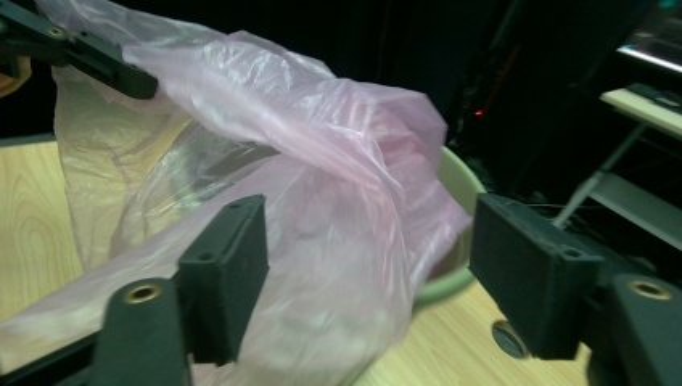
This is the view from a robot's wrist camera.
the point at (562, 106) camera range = 4.7 feet
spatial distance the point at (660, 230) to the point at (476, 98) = 3.4 feet
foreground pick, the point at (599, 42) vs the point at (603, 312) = The point at (603, 312)
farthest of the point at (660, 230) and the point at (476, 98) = The point at (476, 98)
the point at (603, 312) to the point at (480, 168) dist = 7.2 feet
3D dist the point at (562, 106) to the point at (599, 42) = 0.8 feet
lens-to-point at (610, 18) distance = 4.2 feet
